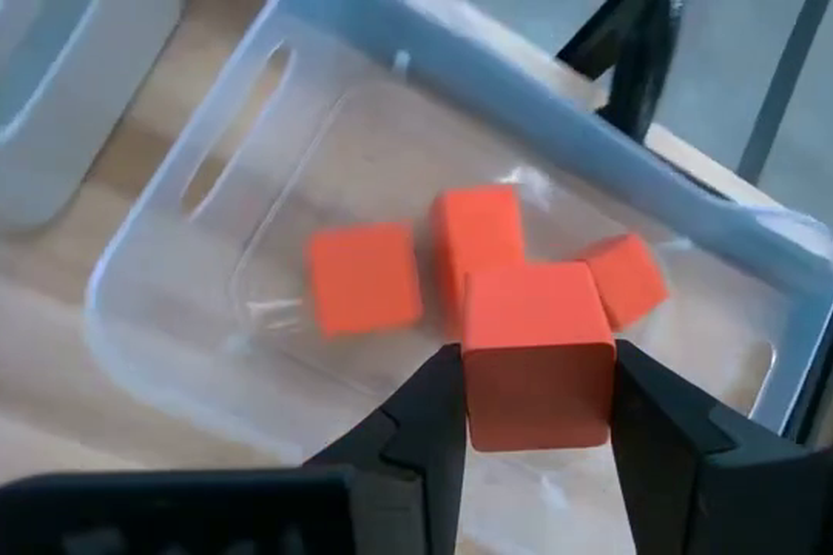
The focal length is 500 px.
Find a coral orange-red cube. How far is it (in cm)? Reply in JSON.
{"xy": [539, 375], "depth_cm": 9.5}
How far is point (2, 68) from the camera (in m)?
0.176
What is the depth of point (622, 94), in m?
0.208
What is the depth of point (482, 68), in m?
0.190
